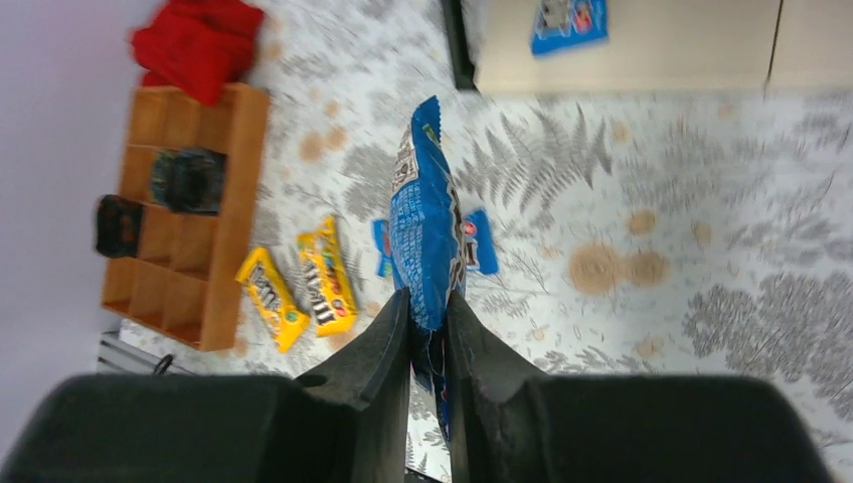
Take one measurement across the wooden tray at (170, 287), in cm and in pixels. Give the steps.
True size ≈ 31.7 cm
Edges: (165, 334), (199, 105)
Size in the image = √((199 − 165)² + (334 − 105)²) = 232 px
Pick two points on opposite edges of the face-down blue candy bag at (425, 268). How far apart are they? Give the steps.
True size ≈ 2.5 cm
Edges: (393, 271), (465, 265)
Size in the image = √((465 − 393)² + (271 − 265)²) = 72 px
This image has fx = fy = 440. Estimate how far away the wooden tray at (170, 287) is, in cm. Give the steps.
Depth = focal length × true size / size in the image = 440 × 31.7 / 232 = 60.1 cm
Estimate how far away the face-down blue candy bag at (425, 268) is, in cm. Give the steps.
Depth = focal length × true size / size in the image = 440 × 2.5 / 72 = 15.3 cm
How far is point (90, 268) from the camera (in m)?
0.72
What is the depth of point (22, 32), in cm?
61.2
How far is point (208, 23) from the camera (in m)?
0.54
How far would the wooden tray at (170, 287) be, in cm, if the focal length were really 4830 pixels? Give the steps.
Depth = focal length × true size / size in the image = 4830 × 31.7 / 232 = 660.0 cm
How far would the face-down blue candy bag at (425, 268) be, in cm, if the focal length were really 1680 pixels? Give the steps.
Depth = focal length × true size / size in the image = 1680 × 2.5 / 72 = 58.3 cm
